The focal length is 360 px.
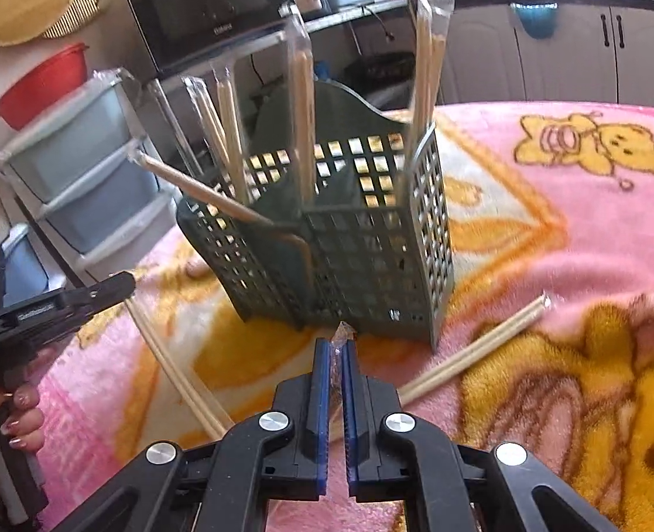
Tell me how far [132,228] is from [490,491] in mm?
876

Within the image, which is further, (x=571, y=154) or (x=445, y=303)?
(x=571, y=154)

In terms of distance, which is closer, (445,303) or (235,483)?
(235,483)

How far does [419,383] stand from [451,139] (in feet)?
1.149

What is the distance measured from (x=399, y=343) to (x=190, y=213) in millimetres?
174

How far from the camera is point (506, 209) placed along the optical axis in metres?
0.295

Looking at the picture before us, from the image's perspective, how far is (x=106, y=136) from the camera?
66.6 centimetres

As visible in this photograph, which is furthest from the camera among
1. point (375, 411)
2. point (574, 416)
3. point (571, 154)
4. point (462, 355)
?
point (571, 154)

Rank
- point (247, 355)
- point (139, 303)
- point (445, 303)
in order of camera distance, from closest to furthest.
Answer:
point (445, 303) → point (247, 355) → point (139, 303)

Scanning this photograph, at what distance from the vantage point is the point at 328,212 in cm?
18.2

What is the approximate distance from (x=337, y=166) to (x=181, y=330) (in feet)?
0.708

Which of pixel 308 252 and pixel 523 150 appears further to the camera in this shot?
pixel 523 150

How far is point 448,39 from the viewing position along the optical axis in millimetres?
1249

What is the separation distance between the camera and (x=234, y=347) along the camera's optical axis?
0.285 meters

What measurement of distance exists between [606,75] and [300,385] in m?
1.498

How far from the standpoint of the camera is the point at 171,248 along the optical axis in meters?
0.479

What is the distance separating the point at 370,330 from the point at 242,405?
104mm

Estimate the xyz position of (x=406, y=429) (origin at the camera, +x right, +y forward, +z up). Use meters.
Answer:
(0.018, 0.076, -0.038)

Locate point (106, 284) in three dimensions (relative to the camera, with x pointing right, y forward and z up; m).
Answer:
(-0.169, 0.238, -0.014)

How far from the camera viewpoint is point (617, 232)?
0.223 m

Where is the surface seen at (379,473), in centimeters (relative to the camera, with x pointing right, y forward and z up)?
(1.1, 6.8, -4.5)

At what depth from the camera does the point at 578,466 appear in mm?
128

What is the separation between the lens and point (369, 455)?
73mm
